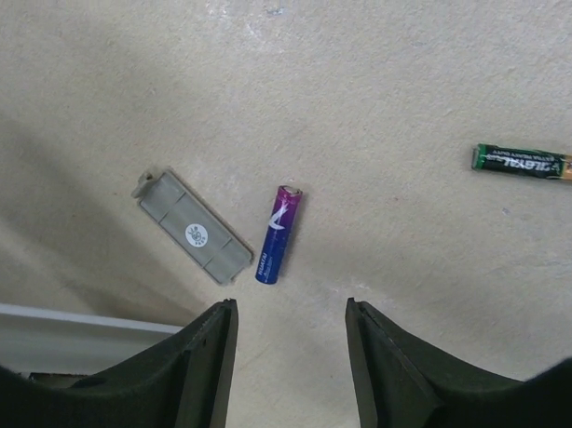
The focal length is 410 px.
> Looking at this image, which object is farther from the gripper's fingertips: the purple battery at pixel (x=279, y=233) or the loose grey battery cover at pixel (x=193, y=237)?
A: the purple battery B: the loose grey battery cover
B: the loose grey battery cover
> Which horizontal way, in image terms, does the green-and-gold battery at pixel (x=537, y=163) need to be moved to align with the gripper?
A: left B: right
A: left
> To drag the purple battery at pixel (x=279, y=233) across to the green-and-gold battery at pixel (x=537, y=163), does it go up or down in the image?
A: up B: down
A: up
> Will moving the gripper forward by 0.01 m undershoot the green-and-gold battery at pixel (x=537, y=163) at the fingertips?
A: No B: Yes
B: Yes
